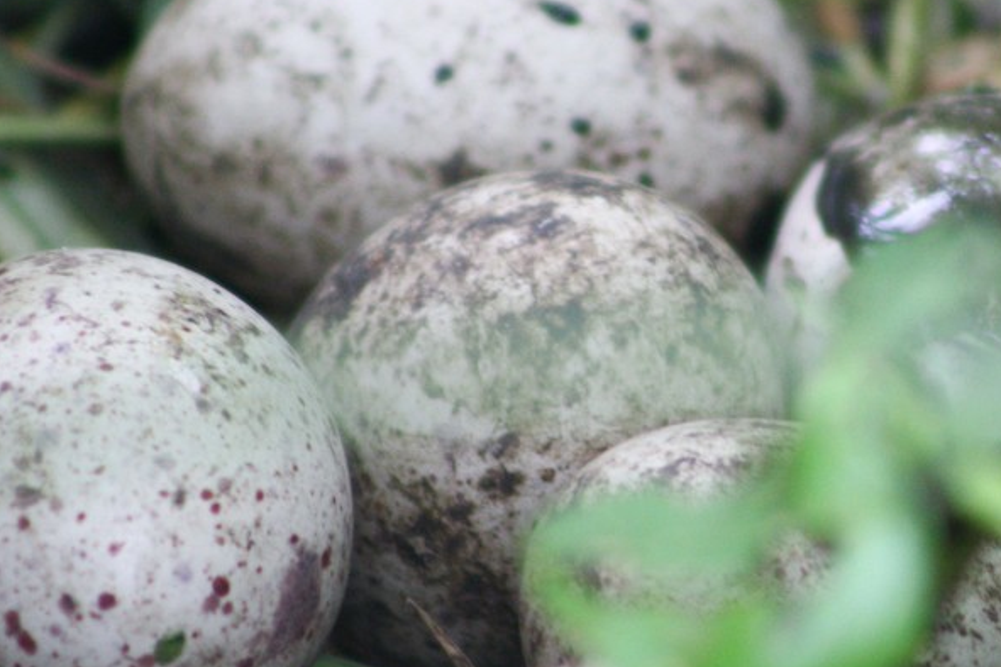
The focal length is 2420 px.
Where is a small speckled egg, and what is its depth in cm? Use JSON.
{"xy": [459, 73], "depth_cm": 8.8}
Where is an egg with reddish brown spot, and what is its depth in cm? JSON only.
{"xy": [94, 507], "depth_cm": 7.1}
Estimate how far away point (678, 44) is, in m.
0.090
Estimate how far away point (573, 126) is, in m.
0.088
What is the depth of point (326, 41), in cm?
8.8
